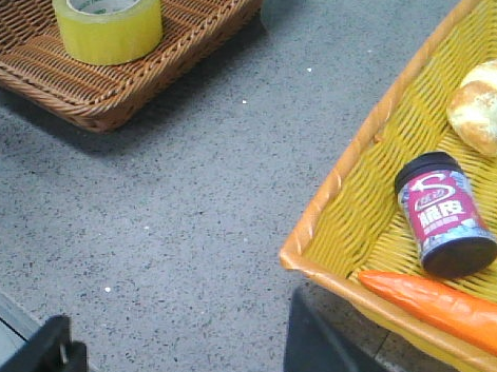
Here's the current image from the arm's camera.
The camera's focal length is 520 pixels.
Q: To keep clear of the carrot, should the operator jog the gripper to the right or left, as seen in the camera image?
A: left
Q: Should an alarm that triggers when the carrot is left of the gripper in the camera view stay silent?
A: yes
